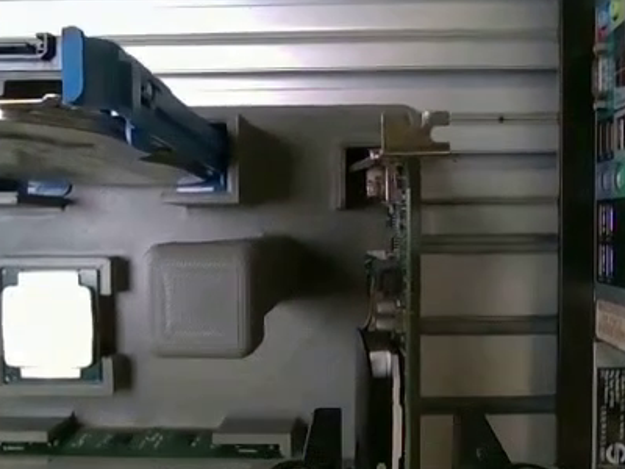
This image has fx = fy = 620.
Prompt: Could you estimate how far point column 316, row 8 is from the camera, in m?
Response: Around 0.300 m

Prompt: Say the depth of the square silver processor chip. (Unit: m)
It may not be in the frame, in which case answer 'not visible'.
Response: Around 0.290 m

